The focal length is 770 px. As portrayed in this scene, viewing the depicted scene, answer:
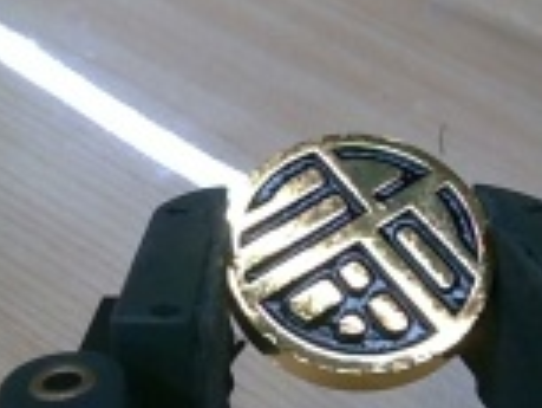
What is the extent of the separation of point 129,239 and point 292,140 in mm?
50

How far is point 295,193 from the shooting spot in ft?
0.319

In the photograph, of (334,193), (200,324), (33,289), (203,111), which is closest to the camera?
(200,324)

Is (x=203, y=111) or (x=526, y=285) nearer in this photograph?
(x=526, y=285)

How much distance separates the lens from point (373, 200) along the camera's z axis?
9.5cm

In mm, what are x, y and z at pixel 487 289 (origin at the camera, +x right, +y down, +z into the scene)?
(25, 10, 88)

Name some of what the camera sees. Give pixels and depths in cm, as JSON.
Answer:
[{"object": "round gold-and-black patterned knob", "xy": [356, 257], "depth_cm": 9.2}]

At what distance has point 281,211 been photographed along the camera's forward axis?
9.6 centimetres

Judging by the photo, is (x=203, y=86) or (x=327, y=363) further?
(x=203, y=86)

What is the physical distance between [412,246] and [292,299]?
0.016 metres

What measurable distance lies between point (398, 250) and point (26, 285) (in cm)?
12.1

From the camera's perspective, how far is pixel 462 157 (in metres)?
0.202

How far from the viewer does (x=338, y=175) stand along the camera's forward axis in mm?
98

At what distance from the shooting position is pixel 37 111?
0.215 meters

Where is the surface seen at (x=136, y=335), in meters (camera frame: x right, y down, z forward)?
(-0.013, 0.012, 0.072)

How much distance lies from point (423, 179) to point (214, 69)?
5.33 inches

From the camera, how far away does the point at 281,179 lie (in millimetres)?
99

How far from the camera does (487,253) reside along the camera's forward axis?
90mm
